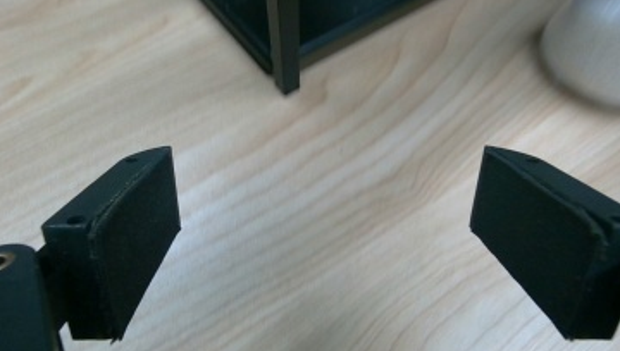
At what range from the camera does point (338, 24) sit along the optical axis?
0.247 m

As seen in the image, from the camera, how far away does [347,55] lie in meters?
0.250

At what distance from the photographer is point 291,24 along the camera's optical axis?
200mm

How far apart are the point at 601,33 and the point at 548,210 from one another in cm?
20.0

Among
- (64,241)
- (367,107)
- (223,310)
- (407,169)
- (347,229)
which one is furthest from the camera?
(367,107)

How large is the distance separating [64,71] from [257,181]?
0.496ft

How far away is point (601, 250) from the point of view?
67 millimetres

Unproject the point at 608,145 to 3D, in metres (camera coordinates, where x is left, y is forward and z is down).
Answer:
(-0.172, 0.221, -0.018)

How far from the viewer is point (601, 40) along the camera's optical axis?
216 mm

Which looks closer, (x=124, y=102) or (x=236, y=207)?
(x=236, y=207)

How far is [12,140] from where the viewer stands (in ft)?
0.654

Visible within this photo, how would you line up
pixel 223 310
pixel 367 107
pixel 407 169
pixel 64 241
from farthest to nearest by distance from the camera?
pixel 367 107
pixel 407 169
pixel 223 310
pixel 64 241

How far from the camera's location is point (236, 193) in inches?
7.46

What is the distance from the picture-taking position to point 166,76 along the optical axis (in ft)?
0.758

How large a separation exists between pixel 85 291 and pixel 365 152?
0.528ft

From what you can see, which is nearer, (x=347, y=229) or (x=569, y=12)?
(x=347, y=229)

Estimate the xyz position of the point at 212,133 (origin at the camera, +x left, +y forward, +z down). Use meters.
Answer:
(0.055, 0.209, -0.024)

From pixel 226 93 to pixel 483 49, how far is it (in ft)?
0.589

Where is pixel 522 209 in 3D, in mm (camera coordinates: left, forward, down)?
(-48, 86, 7)

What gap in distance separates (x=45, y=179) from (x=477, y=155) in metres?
0.233

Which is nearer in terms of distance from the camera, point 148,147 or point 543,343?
point 543,343

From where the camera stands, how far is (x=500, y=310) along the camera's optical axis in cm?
16.7
